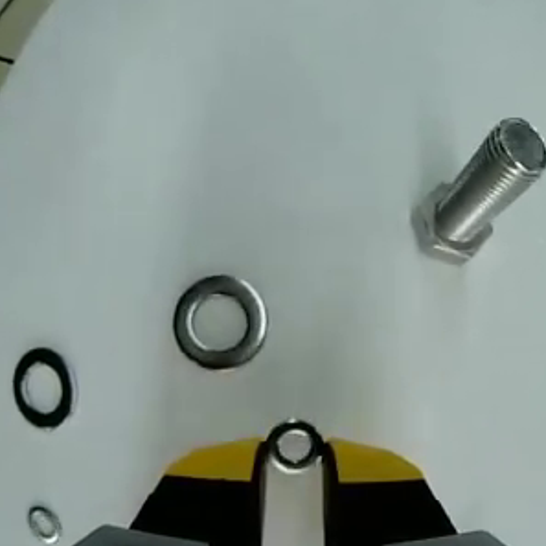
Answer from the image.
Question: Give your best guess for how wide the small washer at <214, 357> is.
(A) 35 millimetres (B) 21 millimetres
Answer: A

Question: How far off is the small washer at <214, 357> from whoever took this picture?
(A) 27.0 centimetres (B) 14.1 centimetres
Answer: B

